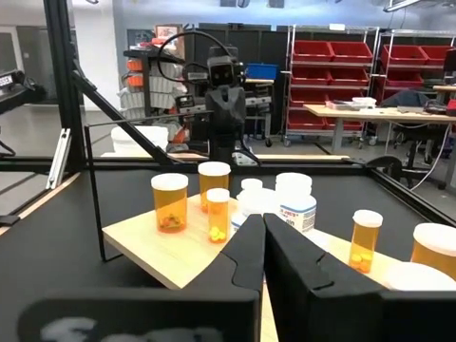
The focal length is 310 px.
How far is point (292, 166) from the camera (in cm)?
77.8
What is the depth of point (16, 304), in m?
0.331
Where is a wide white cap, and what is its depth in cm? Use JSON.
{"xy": [410, 275], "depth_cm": 21.2}
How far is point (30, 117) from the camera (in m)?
4.597
